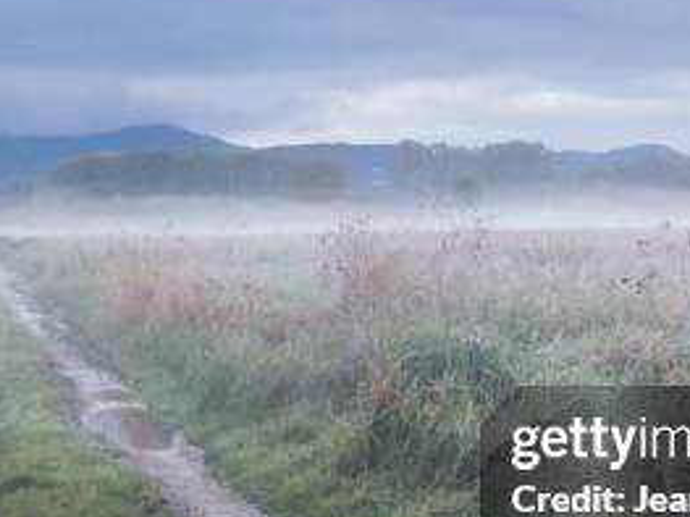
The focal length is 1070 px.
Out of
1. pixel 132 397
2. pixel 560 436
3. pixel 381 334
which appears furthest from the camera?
pixel 132 397

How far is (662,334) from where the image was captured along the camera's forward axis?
541 inches

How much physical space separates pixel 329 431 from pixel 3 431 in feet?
15.8

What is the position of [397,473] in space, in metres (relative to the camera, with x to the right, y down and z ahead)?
(0.60, 2.46, 12.15)

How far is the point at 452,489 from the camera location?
11589mm

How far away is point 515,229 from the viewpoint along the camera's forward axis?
1867 inches

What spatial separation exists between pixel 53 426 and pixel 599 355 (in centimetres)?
760

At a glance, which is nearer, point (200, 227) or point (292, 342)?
point (292, 342)

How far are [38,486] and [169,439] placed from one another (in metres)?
3.29

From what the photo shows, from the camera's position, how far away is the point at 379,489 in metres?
11.9

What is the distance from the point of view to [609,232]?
44672 mm

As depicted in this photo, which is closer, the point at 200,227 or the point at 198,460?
the point at 198,460

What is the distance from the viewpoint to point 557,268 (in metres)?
24.1

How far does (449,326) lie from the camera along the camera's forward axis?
1567 centimetres

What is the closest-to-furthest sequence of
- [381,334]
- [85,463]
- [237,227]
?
[85,463] → [381,334] → [237,227]

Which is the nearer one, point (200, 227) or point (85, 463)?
point (85, 463)

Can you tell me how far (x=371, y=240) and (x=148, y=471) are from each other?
25.9 ft

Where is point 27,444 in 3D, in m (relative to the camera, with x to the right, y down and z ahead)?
(-4.18, 2.46, 13.97)

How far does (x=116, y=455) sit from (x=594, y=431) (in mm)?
6425

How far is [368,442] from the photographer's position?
41.3 ft

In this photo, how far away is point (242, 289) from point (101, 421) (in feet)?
23.3

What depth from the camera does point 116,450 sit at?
1422 centimetres

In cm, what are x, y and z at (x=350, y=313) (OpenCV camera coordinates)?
(9, 93, 1784)
